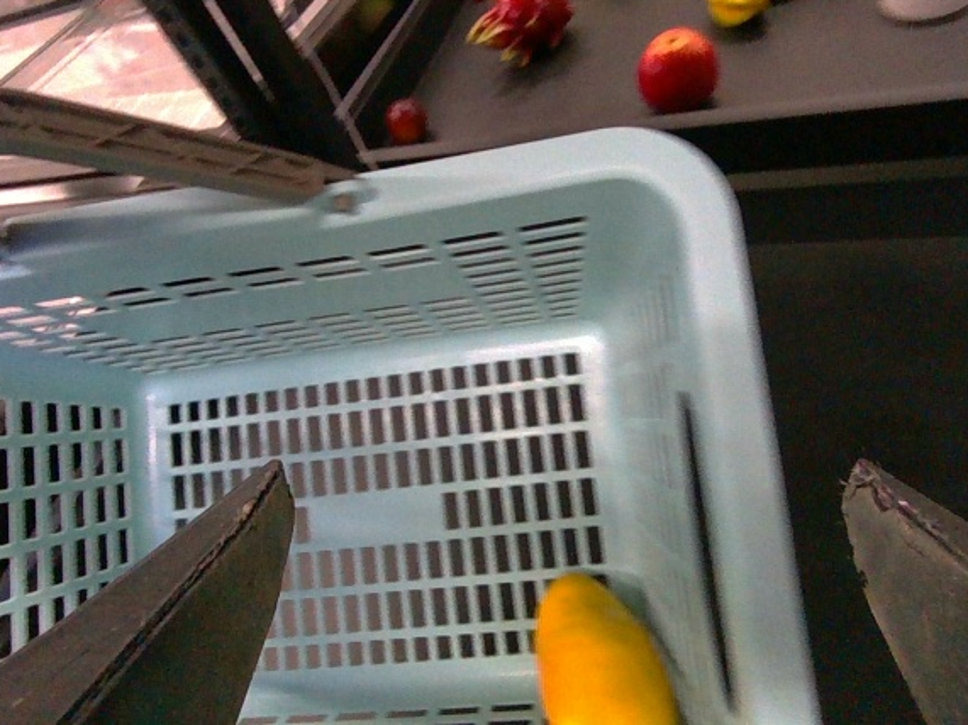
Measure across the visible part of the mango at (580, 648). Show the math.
Real size ≈ 5.8 cm
Edge pixels: (536, 648), (656, 648)
Size in the image = 656 − 536 = 120 px
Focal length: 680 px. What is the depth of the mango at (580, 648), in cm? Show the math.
Depth = focal length × real size ÷ size in the image = 680 × 5.8 ÷ 120 = 32.9 cm
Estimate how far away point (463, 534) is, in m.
0.397
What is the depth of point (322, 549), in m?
0.404
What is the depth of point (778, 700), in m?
0.177
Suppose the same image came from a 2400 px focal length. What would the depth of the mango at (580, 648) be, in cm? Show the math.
Depth = focal length × real size ÷ size in the image = 2400 × 5.8 ÷ 120 = 116.0 cm
